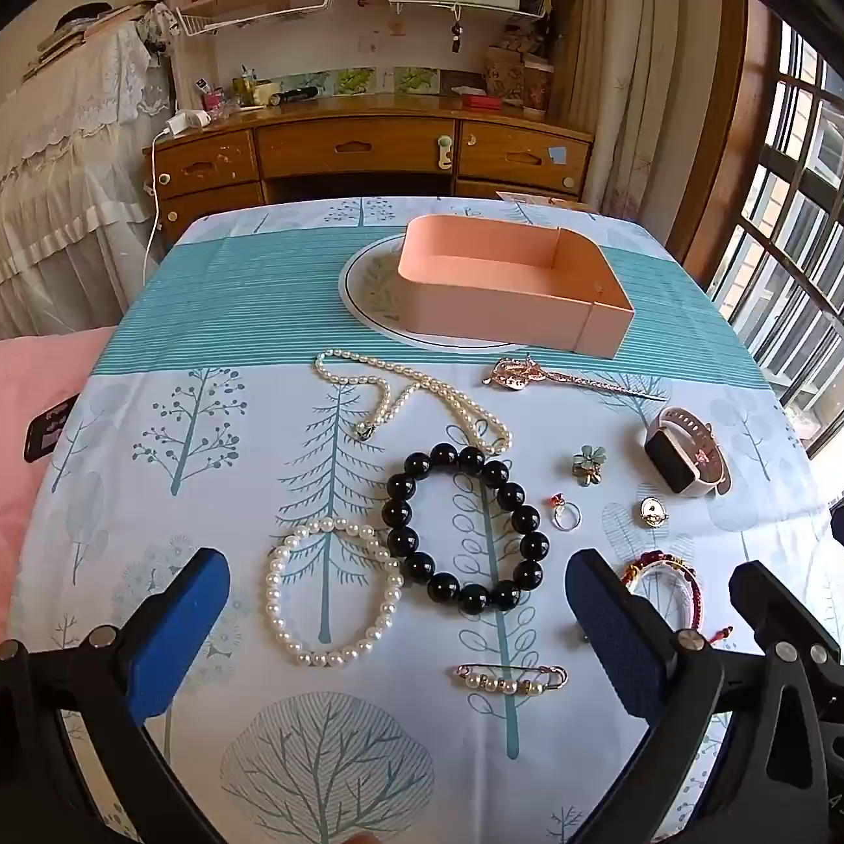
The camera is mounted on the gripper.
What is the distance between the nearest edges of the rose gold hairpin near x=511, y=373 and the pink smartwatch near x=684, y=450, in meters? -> 0.020
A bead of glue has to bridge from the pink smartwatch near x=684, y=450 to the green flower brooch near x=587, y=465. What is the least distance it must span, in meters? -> 0.039
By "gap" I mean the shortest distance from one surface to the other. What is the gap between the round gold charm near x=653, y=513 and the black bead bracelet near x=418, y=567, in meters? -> 0.071
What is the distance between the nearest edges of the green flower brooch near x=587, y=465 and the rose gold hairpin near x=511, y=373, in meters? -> 0.055
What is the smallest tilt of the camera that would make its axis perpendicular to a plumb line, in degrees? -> 52
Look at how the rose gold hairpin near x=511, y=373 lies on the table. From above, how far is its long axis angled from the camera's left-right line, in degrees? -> 2
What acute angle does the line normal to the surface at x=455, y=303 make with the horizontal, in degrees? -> 1
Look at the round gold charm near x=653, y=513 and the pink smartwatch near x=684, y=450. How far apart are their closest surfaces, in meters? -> 0.013
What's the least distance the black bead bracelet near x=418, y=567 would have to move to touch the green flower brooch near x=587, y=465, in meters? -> 0.041
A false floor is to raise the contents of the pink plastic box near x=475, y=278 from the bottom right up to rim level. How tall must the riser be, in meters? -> 0.046
